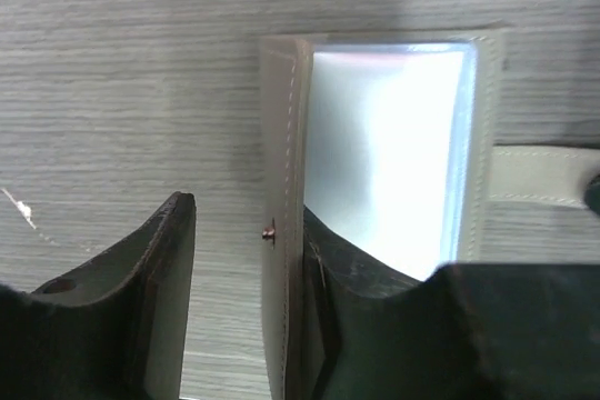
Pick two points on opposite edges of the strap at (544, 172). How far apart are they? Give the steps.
Physical span ≈ 2.1 cm
Edge pixels: (542, 203), (547, 147)
Span in pixels = sqrt((547 - 542)^2 + (203 - 147)^2) = 56 px
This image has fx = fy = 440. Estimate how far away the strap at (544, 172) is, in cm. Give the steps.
Distance = focal length * physical span / span in pixels = 440 * 2.1 / 56 = 16.5 cm
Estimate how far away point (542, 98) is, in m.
0.151
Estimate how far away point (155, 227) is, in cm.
11.1
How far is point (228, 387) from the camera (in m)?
0.210
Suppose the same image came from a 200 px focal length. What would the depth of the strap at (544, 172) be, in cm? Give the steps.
Distance = focal length * physical span / span in pixels = 200 * 2.1 / 56 = 7.5 cm
